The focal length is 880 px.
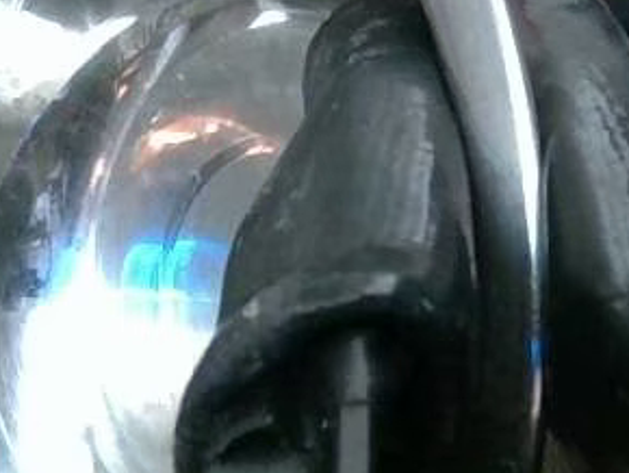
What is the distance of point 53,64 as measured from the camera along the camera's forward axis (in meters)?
0.148

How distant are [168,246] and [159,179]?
0.011 metres

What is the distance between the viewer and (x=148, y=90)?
14.4cm

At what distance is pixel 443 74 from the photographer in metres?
0.064

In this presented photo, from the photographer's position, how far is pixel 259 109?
131 mm

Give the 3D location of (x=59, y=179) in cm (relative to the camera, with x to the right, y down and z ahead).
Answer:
(-4.2, -1.0, 15.4)

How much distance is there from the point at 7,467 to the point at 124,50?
71 mm

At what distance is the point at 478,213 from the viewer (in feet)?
0.203

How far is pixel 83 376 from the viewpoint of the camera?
153mm

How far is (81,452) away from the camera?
151mm

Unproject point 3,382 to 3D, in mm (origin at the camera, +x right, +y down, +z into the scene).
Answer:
(-51, 24, 159)

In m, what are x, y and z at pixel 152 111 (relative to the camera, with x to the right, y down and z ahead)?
(-0.025, -0.020, 0.144)

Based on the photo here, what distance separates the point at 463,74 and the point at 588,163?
0.038ft

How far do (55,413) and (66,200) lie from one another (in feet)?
0.114

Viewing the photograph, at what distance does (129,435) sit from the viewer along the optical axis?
147 millimetres

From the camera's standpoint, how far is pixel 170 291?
0.143m

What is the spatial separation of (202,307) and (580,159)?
89 mm

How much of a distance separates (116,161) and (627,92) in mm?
104
